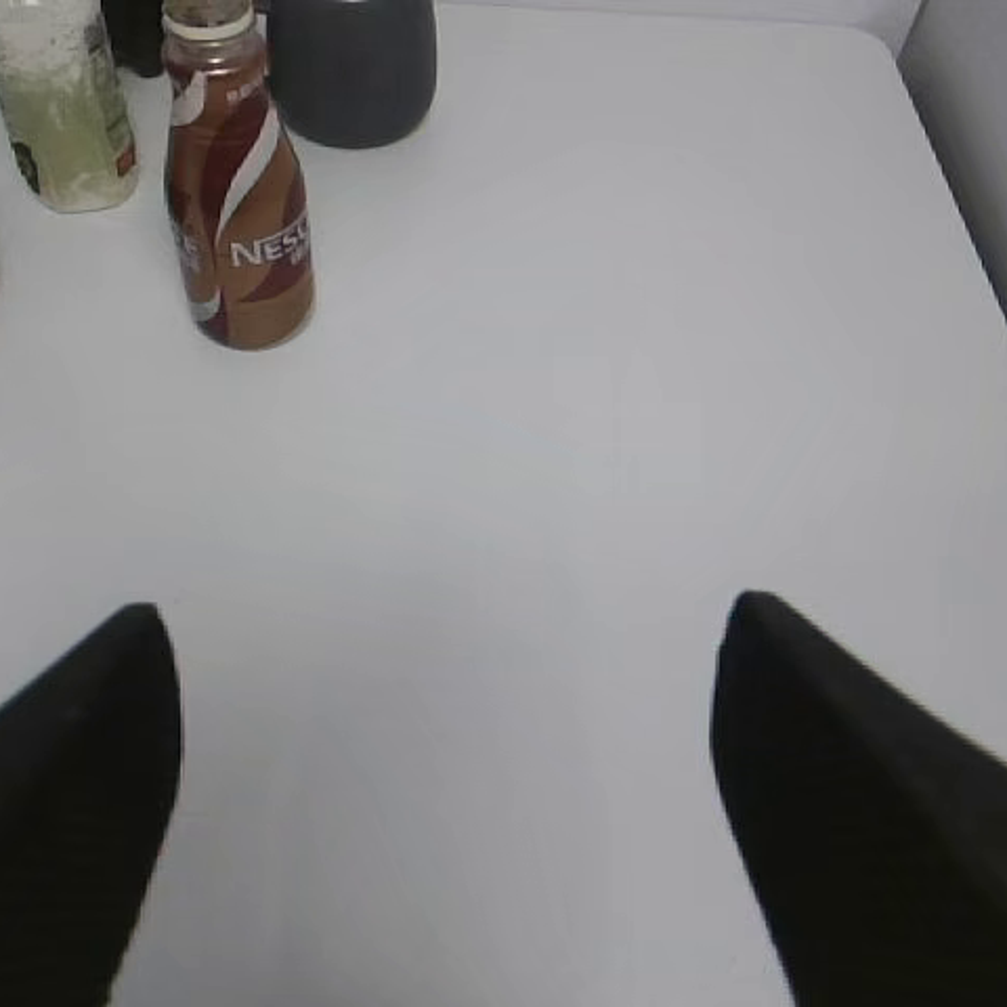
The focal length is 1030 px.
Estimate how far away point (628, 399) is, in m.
0.451
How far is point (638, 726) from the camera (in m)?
0.363
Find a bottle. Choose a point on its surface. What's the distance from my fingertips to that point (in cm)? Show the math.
Where the fingertips would meet: at (454, 681), depth ≈ 12.1 cm
Bottle: at (233, 168), depth ≈ 38.7 cm
Ahead = object depth - fingertip depth = 38.7 - 12.1 = 26.6 cm
Right of the fingertips ≈ -8.5 cm
Down from the fingertips ≈ -13.6 cm
Straight-line distance = √(ahead² + right² + down²) = √(26.6² + (-8.5)² + (-13.6)²) = 31.1 cm
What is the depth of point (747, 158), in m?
0.555
